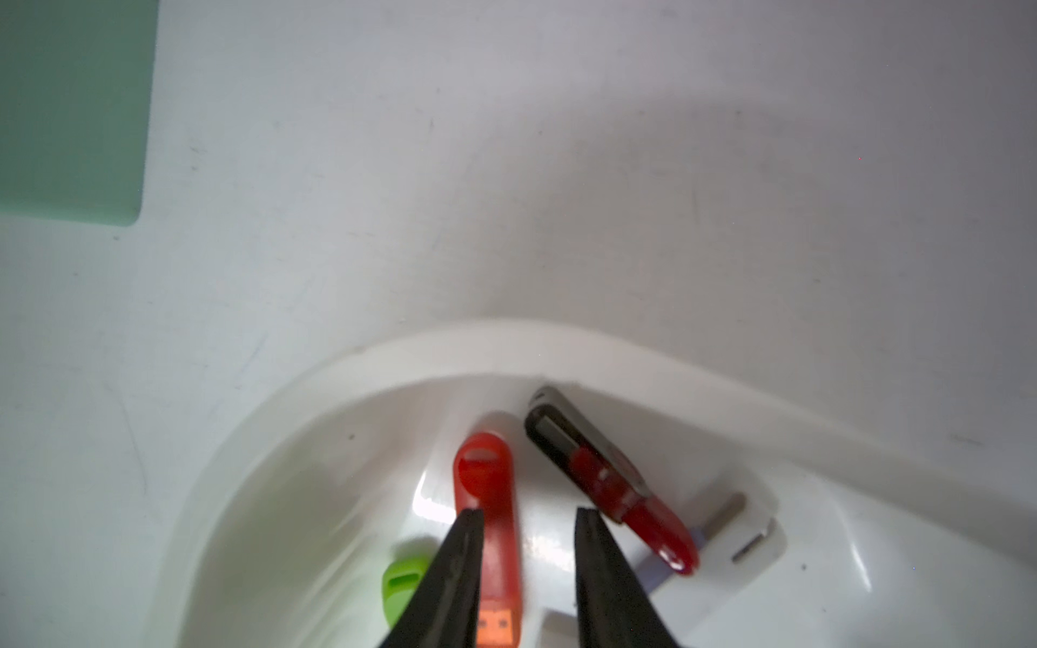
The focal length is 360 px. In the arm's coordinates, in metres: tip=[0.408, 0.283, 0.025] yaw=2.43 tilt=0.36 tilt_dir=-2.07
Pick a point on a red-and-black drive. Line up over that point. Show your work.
Red-and-black drive: at (605, 477)
Where the gripper would land: (525, 492)
Offset right in the picture ≈ 0.022 m
Offset up in the picture ≈ 0.013 m
Picture right, in the arm's axes = (cos(yaw), sin(yaw)) = (cos(2.43), sin(2.43)) = (-0.757, 0.653)
Picture up, in the arm's axes = (-sin(yaw), cos(yaw)) = (-0.653, -0.757)
Move = offset right · picture right + offset up · picture up = 0.022 · (-0.757, 0.653) + 0.013 · (-0.653, -0.757) = (-0.025, 0.005) m
Goal = tip + move = (0.408, 0.283) + (-0.025, 0.005) = (0.383, 0.288) m
Distance to move = √((-0.025)² + 0.005²) = 0.025 m
Lined up already (within 0.02 m)? 0.025 ≥ 0.02, so no
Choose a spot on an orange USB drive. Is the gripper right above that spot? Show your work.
Orange USB drive: at (486, 483)
Where the gripper would land: (525, 492)
Offset right in the picture ≈ -0.010 m
Offset up in the picture ≈ 0.007 m
Picture right, in the arm's axes = (cos(yaw), sin(yaw)) = (cos(2.43), sin(2.43)) = (-0.757, 0.653)
Picture up, in the arm's axes = (-sin(yaw), cos(yaw)) = (-0.653, -0.757)
Move = offset right · picture right + offset up · picture up = -0.010 · (-0.757, 0.653) + 0.007 · (-0.653, -0.757) = (0.003, -0.012) m
Goal = tip + move = (0.408, 0.283) + (0.003, -0.012) = (0.411, 0.271) m
Distance to move = √(0.003² + (-0.012)²) = 0.012 m
Lined up (within 0.02 m)? 0.012 < 0.02, so yes
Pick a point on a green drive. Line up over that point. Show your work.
Green drive: at (401, 583)
Where the gripper would land: (525, 492)
Offset right in the picture ≈ -0.037 m
Offset up in the picture ≈ -0.026 m
Picture right, in the arm's axes = (cos(yaw), sin(yaw)) = (cos(2.43), sin(2.43)) = (-0.757, 0.653)
Picture up, in the arm's axes = (-sin(yaw), cos(yaw)) = (-0.653, -0.757)
Move = offset right · picture right + offset up · picture up = -0.037 · (-0.757, 0.653) + (-0.026) · (-0.653, -0.757) = (0.045, -0.004) m
Goal = tip + move = (0.408, 0.283) + (0.045, -0.004) = (0.453, 0.279) m
Distance to move = √(0.045² + (-0.004)²) = 0.045 m
Lined up already (within 0.02 m)? 0.045 ≥ 0.02, so no
